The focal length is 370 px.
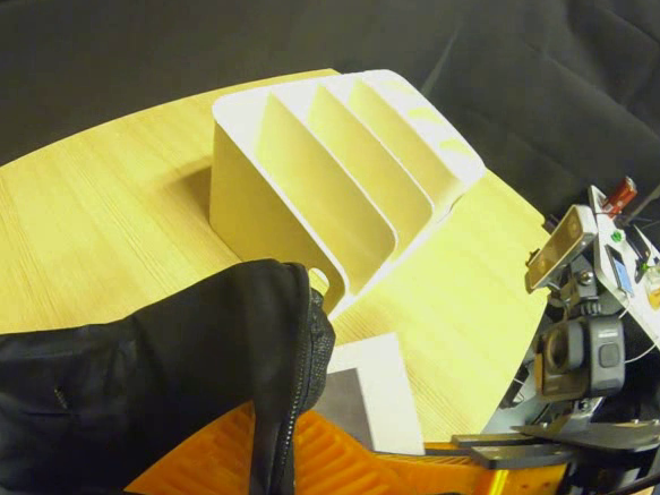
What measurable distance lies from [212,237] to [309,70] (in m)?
0.578

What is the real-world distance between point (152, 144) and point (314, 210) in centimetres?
31.6

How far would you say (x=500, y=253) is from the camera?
64.2 cm

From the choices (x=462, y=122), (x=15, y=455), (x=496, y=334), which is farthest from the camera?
(x=462, y=122)

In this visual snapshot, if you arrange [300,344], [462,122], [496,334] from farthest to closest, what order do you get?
[462,122]
[496,334]
[300,344]

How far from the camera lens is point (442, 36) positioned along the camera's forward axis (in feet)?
2.747

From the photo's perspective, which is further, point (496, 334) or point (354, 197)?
point (496, 334)

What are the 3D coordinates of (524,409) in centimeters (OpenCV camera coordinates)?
(94.2, 81.1, 135.1)

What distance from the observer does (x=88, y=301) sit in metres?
0.346

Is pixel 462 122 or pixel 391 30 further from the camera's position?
pixel 462 122

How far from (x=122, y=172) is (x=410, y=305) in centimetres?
48.0

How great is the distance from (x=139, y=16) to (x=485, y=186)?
0.765m

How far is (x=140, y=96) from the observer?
0.530 m

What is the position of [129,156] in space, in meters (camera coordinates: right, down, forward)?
(-0.311, -0.170, 0.495)

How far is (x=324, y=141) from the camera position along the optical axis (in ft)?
1.519

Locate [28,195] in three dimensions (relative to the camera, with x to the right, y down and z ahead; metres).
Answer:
(-0.438, -0.098, 0.396)

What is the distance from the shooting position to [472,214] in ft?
2.243

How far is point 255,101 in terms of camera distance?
382mm

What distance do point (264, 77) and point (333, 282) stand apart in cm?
62.1

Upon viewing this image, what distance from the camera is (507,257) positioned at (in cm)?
64.2

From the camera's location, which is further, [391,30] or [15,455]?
[391,30]

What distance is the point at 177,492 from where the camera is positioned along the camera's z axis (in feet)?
0.221

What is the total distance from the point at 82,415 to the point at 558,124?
4.172ft
